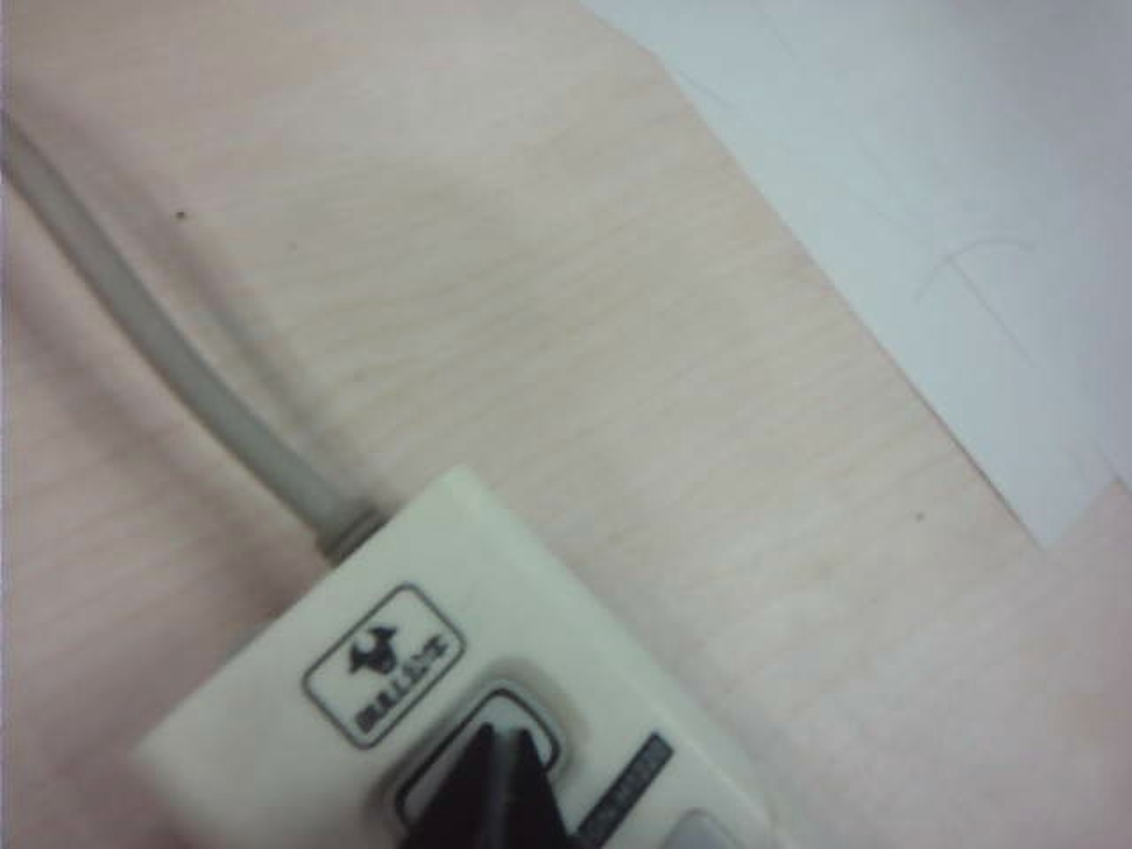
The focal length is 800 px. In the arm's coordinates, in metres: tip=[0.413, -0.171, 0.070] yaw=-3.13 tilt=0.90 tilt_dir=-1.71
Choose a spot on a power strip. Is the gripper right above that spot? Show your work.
Power strip: pixel (453, 627)
Where the gripper would land: (499, 748)
Gap right in the image ≈ -0.007 m
Gap up in the image ≈ 0.014 m
Image right, in the arm's axes = (cos(yaw), sin(yaw)) = (cos(-3.13), sin(-3.13)) = (-1.000, -0.012)
Image up, in the arm's axes = (-sin(yaw), cos(yaw)) = (0.012, -1.000)
Move = gap right * image right + gap up * image up = -0.007 * (-1.000, -0.012) + 0.014 * (0.012, -1.000) = (0.007, -0.014) m
New position = tip + move = (0.413, -0.171) + (0.007, -0.014) = (0.420, -0.185) m
Distance to move = sqrt(0.007^2 + (-0.014)^2) = 0.016 m
Lined up (within 0.02 m)? 0.016 < 0.02, so yes
